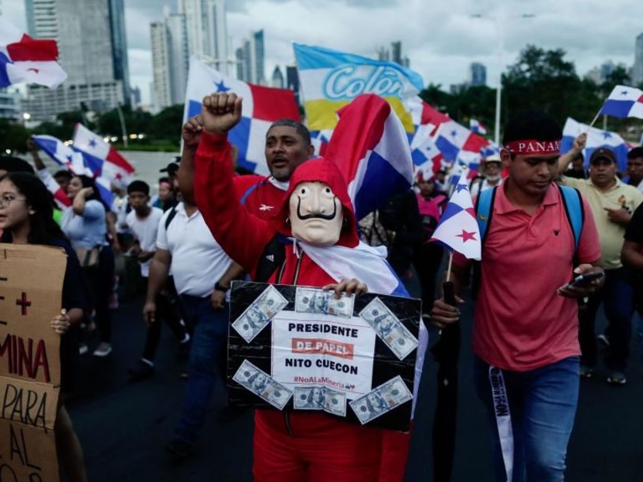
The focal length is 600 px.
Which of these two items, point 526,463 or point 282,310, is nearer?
point 282,310

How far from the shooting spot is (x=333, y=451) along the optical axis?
2.27 meters

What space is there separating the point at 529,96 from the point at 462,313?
50.2 metres

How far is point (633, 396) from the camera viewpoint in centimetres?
465

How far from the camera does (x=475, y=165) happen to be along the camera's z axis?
558 inches

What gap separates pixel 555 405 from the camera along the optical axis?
2631 mm

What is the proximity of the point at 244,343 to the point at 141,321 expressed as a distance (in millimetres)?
5375

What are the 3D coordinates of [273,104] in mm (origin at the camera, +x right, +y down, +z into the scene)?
(-466, -1339, 5879)

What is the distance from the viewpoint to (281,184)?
340 cm

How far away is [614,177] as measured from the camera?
487 cm

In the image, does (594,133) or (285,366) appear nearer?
(285,366)

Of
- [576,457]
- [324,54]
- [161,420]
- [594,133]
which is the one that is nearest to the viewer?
[576,457]

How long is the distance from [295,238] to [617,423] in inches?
124

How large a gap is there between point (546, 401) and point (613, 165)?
285 cm

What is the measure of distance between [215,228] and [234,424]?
2564 millimetres

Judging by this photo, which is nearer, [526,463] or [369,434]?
[369,434]

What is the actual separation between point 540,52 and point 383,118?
56590mm

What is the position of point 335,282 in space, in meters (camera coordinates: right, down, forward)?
(0.05, 0.16, 2.27)

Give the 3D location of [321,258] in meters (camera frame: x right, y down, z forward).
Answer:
(0.00, 0.07, 2.28)

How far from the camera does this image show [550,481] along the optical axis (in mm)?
2585

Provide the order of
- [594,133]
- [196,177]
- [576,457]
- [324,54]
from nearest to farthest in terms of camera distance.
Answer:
[196,177], [576,457], [324,54], [594,133]

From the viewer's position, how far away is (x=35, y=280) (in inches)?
104

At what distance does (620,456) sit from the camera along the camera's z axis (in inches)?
146
